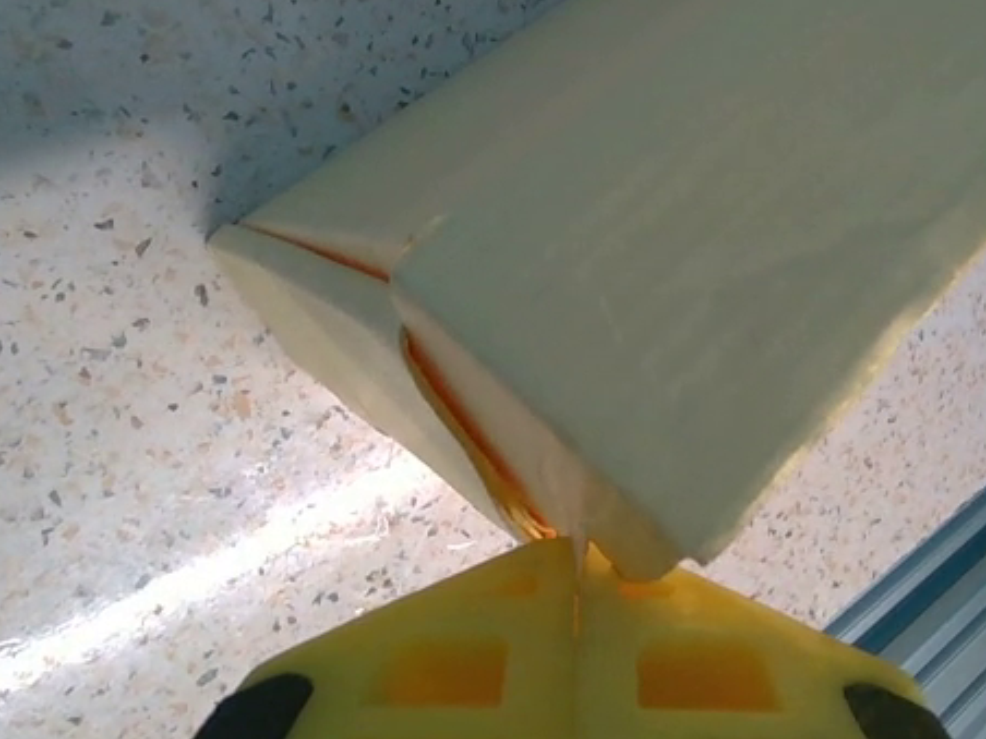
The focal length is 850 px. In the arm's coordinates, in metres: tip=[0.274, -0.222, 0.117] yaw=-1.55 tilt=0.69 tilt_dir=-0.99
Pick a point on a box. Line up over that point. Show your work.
Box: at (740, 190)
Where the gripper would land: (313, 396)
Gap right in the picture ≈ 0.018 m
Gap up in the picture ≈ 0.044 m
Picture right, in the arm's axes = (cos(yaw), sin(yaw)) = (cos(-1.55), sin(-1.55)) = (0.021, -1.000)
Picture up, in the arm's axes = (-sin(yaw), cos(yaw)) = (1.000, 0.021)
Move = gap right × picture right + gap up × picture up = 0.018 × (0.021, -1.000) + 0.044 × (1.000, 0.021) = (0.044, -0.017) m
Goal = tip + move = (0.274, -0.222) + (0.044, -0.017) = (0.318, -0.239) m
Distance to move = √(0.044² + (-0.017)²) = 0.047 m
Lined up to begin with (within 0.02 m)? 0.047 ≥ 0.02, so no
